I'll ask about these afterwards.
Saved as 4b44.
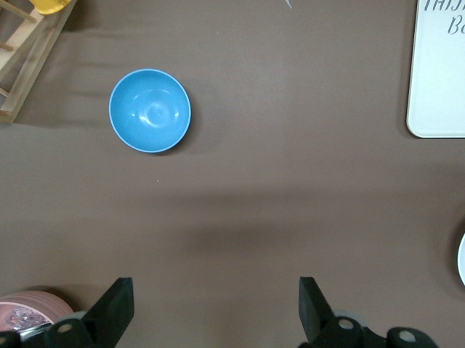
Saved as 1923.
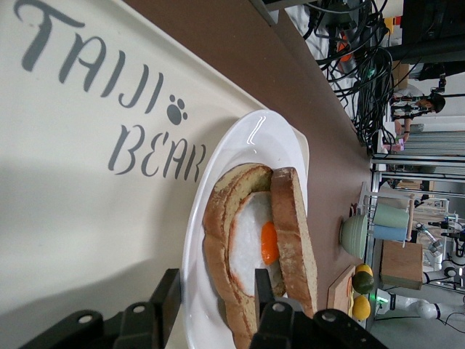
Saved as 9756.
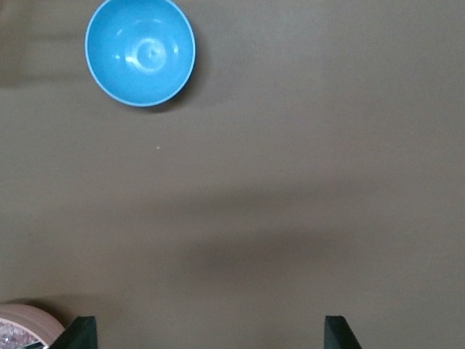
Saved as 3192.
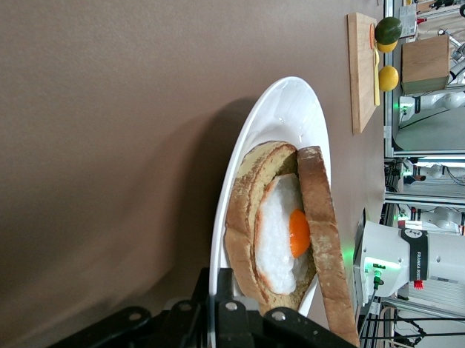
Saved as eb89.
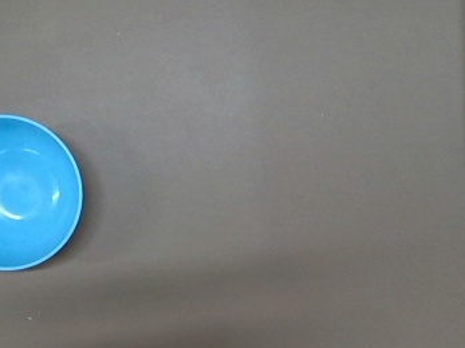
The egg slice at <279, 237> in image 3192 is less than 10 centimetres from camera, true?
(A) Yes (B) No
B
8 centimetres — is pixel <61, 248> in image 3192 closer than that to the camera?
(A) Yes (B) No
B
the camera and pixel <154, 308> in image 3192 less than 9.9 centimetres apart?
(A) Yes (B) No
B
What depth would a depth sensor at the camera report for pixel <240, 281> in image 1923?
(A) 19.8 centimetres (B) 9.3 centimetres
A
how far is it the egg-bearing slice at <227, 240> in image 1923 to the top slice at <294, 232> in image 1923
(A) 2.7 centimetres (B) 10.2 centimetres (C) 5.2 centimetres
C
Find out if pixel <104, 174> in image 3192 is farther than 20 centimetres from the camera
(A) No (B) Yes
A
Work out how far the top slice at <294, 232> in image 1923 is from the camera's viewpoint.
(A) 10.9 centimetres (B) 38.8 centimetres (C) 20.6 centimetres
C
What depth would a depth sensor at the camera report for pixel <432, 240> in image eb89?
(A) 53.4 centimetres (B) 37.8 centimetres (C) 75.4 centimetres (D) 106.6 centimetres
A
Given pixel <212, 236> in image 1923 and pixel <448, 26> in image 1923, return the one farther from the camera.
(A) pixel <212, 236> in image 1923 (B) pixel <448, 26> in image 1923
B
